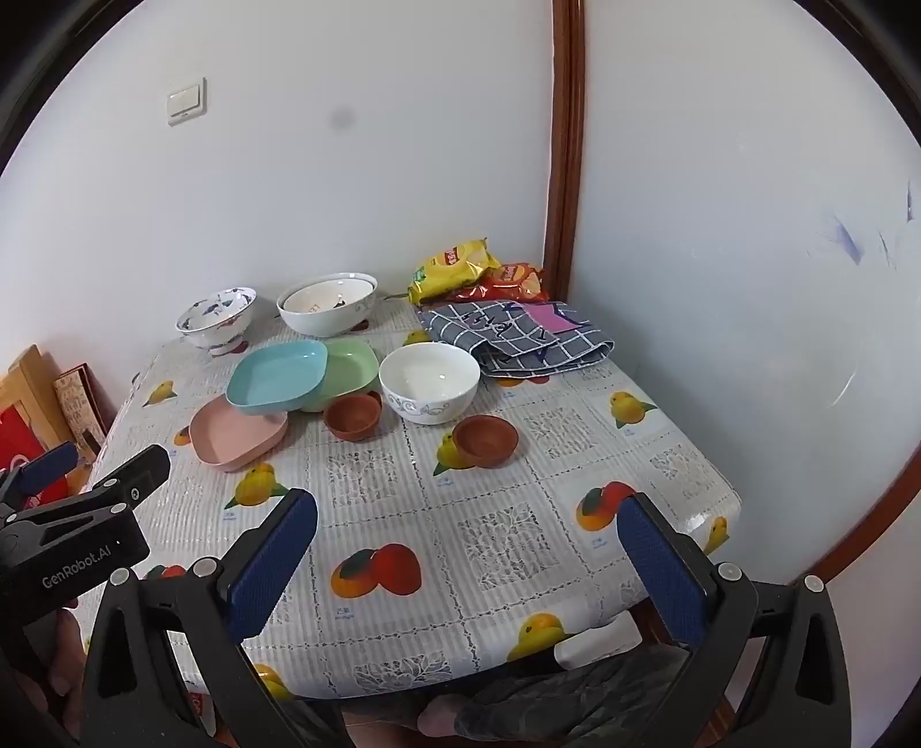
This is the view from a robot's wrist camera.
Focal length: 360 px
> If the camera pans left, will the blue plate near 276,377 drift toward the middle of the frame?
yes
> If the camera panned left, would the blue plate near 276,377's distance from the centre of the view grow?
no
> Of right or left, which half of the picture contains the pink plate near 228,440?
left
